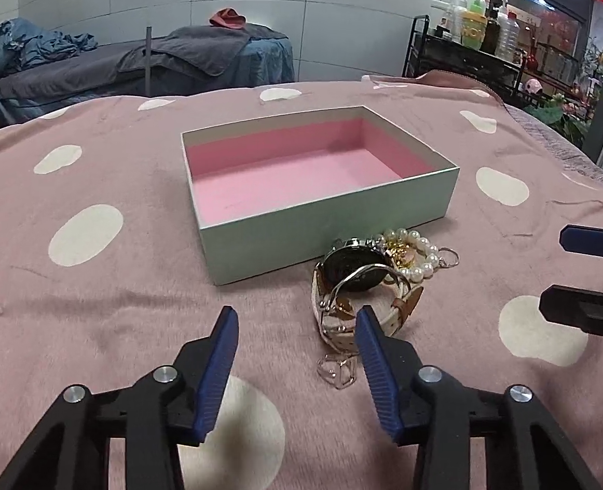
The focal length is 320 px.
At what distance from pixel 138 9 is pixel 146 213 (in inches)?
69.67

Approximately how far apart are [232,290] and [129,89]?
0.942 metres

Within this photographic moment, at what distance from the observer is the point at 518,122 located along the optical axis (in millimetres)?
489

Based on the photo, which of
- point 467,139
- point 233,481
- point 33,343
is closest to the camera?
point 233,481

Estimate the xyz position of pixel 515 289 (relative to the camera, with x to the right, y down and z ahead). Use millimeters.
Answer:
(151, 33, 188)

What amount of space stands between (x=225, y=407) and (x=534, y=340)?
17.6 centimetres

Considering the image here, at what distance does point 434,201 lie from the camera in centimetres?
23.5

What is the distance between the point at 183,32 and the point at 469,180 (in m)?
0.963

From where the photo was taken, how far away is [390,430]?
6.9 cm

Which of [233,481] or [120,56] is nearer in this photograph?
[233,481]

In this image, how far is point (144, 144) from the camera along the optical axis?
0.330 metres

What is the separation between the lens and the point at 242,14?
120.4cm

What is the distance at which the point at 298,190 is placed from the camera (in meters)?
0.280

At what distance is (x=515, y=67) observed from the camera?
71.0 centimetres

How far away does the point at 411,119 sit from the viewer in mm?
405

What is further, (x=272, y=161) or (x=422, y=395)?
(x=272, y=161)

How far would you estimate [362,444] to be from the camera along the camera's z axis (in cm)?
12.0

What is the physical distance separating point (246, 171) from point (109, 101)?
1.134 feet

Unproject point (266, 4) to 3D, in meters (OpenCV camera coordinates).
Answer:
(-0.155, -1.100, 1.159)

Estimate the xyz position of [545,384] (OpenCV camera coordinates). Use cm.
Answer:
(13.4, 7.8, 12.5)

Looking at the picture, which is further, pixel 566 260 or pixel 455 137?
pixel 455 137

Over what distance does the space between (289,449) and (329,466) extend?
19mm

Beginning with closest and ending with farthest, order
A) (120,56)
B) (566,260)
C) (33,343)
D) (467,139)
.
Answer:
1. (33,343)
2. (566,260)
3. (467,139)
4. (120,56)
